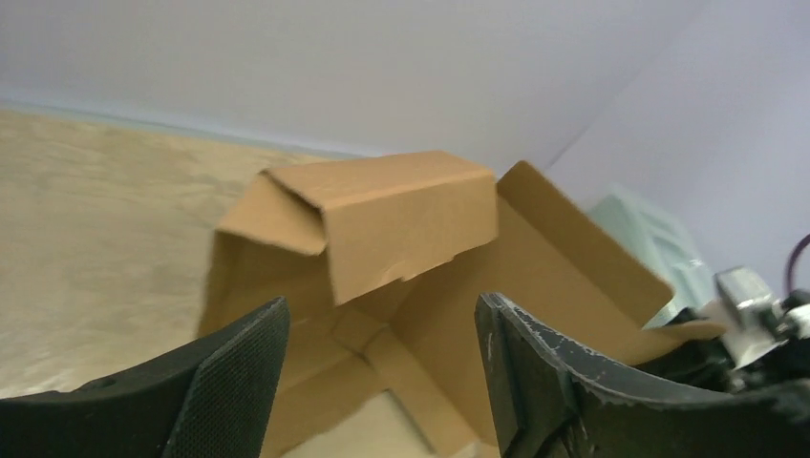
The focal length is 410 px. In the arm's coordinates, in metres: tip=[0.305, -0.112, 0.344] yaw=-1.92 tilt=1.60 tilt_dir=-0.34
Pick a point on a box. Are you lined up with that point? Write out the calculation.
Box: pixel (401, 220)
Going straight down, the gripper lands: below the image
Offset right in the image ≈ 0.032 m
Offset up in the image ≈ 0.107 m
Image right, in the arm's axes = (cos(yaw), sin(yaw)) = (cos(-1.92), sin(-1.92)) = (-0.342, -0.940)
Image up, in the arm's axes = (-sin(yaw), cos(yaw)) = (0.940, -0.342)
Move = offset right × image right + offset up × image up = 0.032 × (-0.342, -0.940) + 0.107 × (0.940, -0.342) = (0.090, -0.067) m
Target = tip + move = (0.305, -0.112) + (0.090, -0.067) = (0.395, -0.179) m
Distance to move = √(0.090² + (-0.067)²) = 0.112 m
Lined up (within 0.02 m)? 0.112 ≥ 0.02, so no
